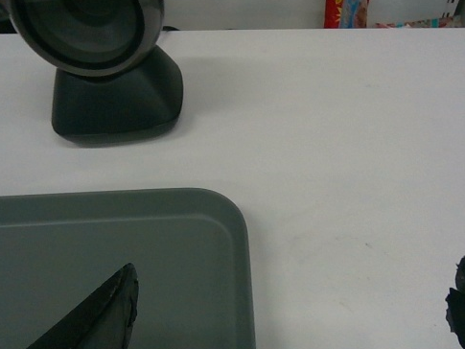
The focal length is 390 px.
What forward advance puts the fingertips level with the tray?
Options: 5 centimetres | 17 centimetres | 10 centimetres | 3 centimetres
10 centimetres
Is the tray left or right of the robot hand?
Options: left | right
left
